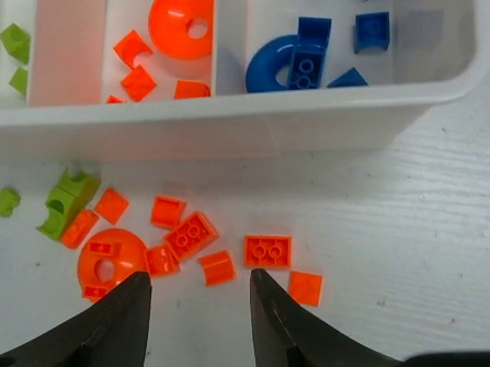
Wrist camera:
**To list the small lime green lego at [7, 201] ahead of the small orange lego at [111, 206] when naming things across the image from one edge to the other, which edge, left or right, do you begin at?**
left

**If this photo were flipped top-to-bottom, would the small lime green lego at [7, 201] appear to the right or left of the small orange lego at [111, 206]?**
left

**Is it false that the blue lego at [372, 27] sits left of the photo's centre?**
yes

